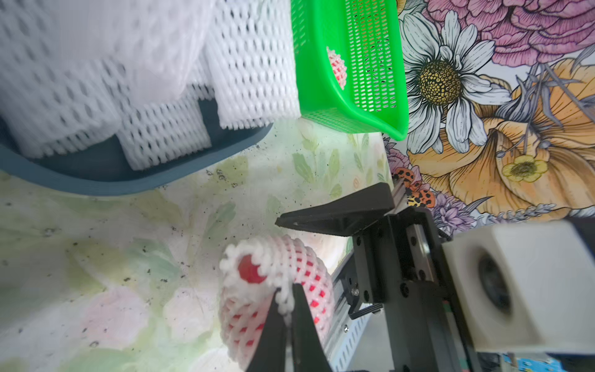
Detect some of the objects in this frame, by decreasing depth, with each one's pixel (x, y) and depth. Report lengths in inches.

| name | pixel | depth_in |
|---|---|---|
| green plastic basket | [365, 33] | 15.9 |
| white foam net sleeve | [200, 76] | 5.6 |
| white foam net sleeve | [149, 135] | 5.5 |
| white foam net sleeve | [249, 46] | 5.4 |
| white foam net sleeve | [159, 43] | 3.5 |

